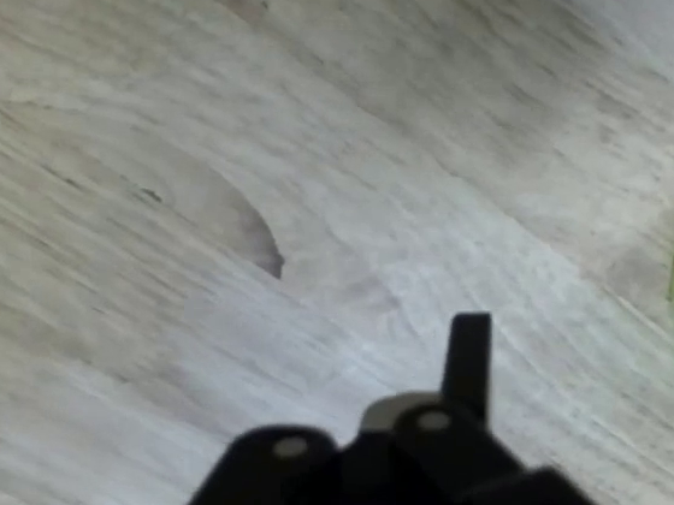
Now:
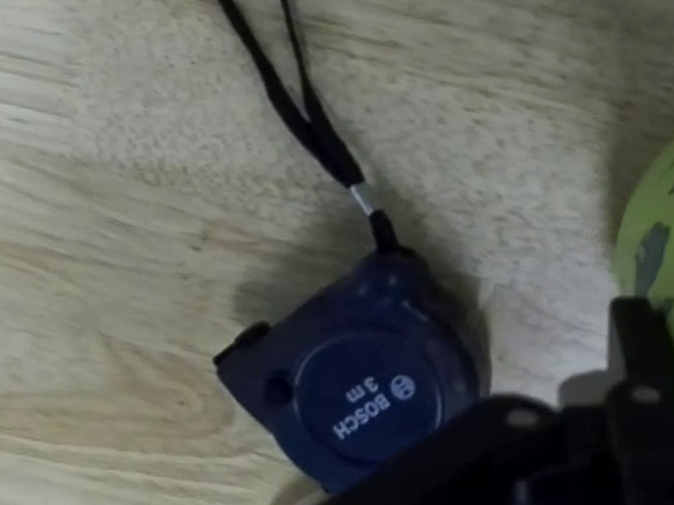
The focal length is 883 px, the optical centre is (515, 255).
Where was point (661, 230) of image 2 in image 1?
moved
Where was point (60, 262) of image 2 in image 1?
out of view
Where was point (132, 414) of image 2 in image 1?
out of view
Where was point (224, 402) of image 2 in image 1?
out of view
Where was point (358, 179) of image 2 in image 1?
out of view
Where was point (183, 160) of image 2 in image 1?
out of view
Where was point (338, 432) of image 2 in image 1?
out of view
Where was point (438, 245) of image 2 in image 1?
out of view
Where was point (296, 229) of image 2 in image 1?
out of view
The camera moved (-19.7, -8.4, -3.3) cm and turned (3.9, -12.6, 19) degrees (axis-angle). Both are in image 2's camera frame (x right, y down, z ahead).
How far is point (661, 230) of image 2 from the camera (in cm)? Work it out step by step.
Same point in image 1: it moved, so can't triangulate
Depth ~ 18.4 cm
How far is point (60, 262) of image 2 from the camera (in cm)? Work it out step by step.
Same point in image 1: out of view, so can't triangulate
Depth ~ 26.4 cm
